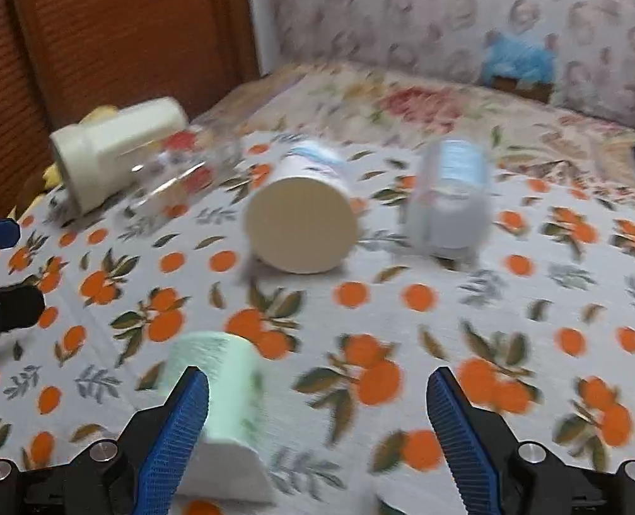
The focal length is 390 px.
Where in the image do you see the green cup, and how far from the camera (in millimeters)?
[219, 393], 137 millimeters

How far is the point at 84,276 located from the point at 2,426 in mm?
141

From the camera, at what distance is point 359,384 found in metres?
0.195

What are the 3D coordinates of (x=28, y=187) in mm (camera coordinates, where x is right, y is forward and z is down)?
(-502, 533, -128)

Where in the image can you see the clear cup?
(449, 204)

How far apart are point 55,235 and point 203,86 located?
1054 mm

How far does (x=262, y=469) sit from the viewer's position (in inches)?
5.19

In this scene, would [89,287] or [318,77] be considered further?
[318,77]

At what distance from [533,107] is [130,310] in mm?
1370

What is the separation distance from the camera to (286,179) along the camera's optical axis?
0.714 feet

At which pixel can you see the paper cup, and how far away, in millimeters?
(301, 217), 232 millimeters

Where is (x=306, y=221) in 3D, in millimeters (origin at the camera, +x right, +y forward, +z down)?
(-7, 233, -22)

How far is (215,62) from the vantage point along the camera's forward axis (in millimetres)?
1231

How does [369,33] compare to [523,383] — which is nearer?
[523,383]

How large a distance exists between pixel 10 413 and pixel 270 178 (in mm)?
240

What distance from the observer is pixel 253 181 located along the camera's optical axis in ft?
1.154

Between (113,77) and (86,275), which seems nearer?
(86,275)

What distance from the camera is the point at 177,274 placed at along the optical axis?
0.270m

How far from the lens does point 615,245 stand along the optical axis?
0.250 metres

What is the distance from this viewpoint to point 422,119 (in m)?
1.060
